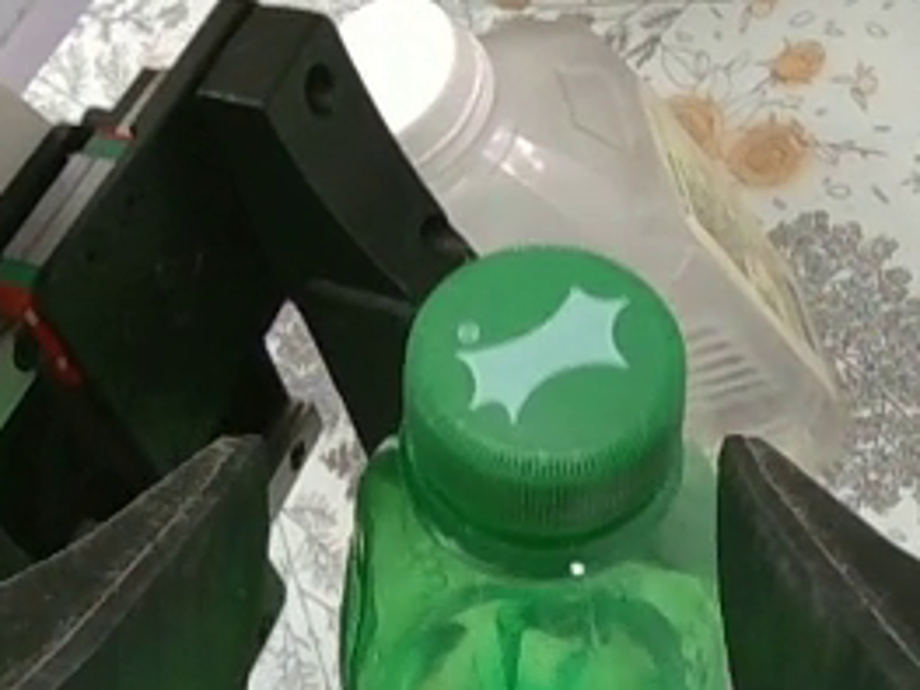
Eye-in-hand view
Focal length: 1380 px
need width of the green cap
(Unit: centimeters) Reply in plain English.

It measures about 2.9 cm.

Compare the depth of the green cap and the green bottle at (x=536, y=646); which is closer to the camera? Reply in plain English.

The green cap is the nearer one.

